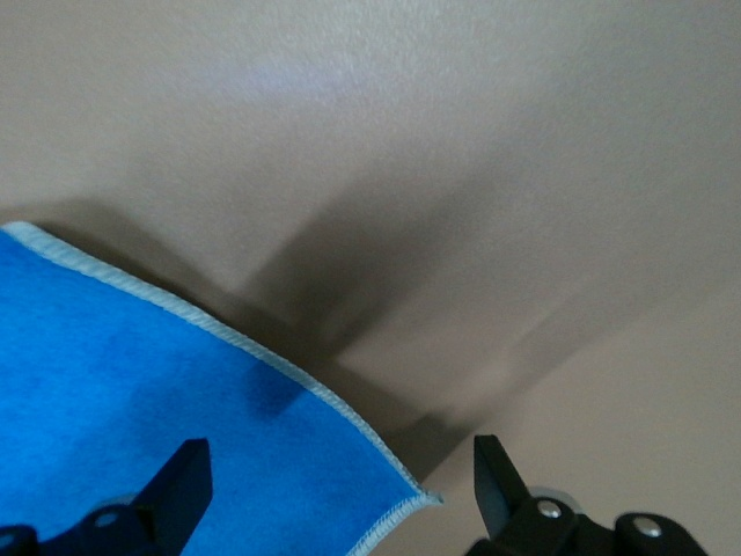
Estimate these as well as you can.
Which way, and how far, should the hand shift sideways to be centered on the blue cloth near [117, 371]? Answer: left: 3.1 inches
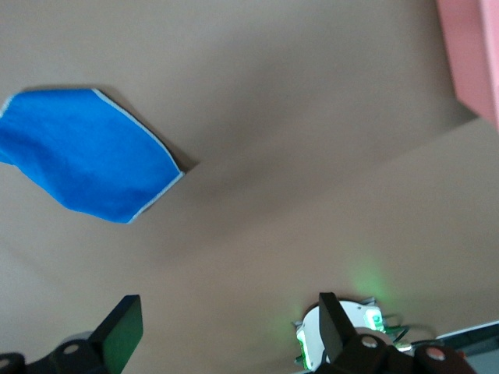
Which way, and how far, should the hand shift sideways to be centered on the blue cloth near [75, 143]? Answer: left: 9.9 inches
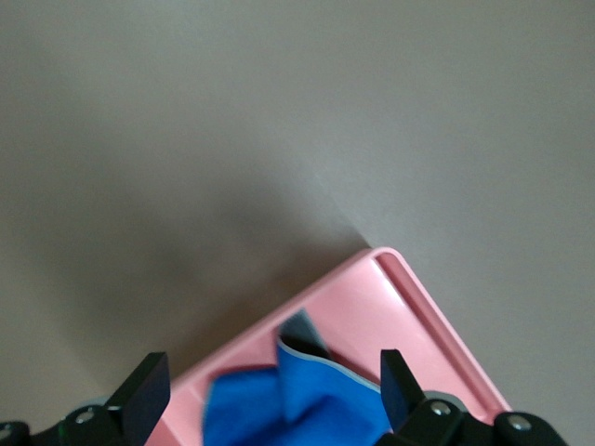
Which way, and how far, should the hand shift sideways to be centered on the pink bin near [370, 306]? Answer: right: 3.5 inches
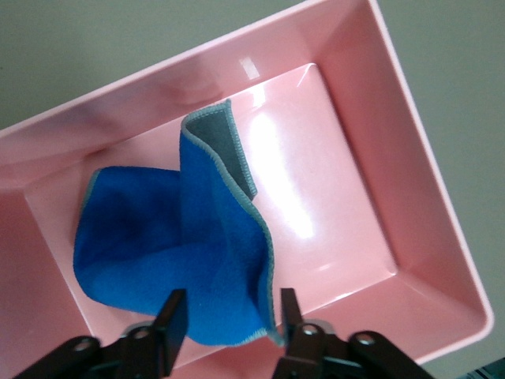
Which way, and how far, should the hand shift sideways to be centered on the blue cloth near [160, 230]? Answer: left: 2.8 inches
